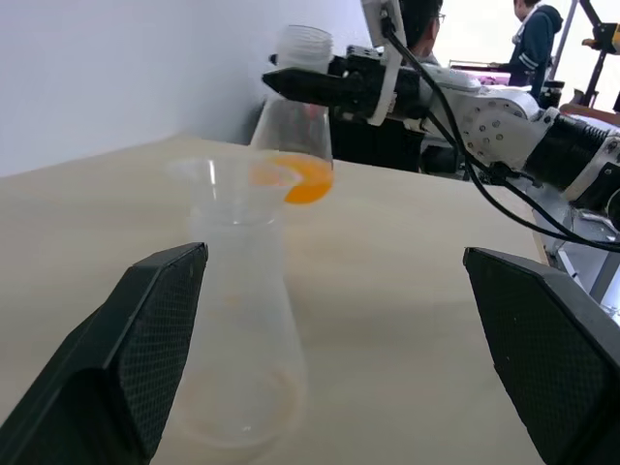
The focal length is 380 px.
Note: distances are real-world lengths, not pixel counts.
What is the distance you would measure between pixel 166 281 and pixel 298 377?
19.8 cm

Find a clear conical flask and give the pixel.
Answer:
[293,117]

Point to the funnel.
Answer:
(232,176)

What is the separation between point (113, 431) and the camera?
0.061 metres

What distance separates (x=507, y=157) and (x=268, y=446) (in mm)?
274

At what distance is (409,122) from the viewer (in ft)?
1.076

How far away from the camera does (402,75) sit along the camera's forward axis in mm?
301

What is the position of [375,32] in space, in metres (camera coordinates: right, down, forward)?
(0.050, -0.153, 0.284)

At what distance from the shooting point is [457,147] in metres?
0.315

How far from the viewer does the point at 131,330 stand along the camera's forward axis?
0.200 feet

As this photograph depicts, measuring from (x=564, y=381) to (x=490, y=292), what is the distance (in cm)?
2.8

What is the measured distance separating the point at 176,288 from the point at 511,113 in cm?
30.1

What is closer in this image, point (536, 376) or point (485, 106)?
point (536, 376)

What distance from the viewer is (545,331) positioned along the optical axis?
0.068m

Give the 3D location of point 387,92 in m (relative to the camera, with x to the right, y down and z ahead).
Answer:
(0.061, -0.111, 0.298)

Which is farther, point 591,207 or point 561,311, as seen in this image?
point 591,207

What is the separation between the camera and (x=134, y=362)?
0.201 ft

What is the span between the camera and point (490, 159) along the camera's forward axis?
31.1cm
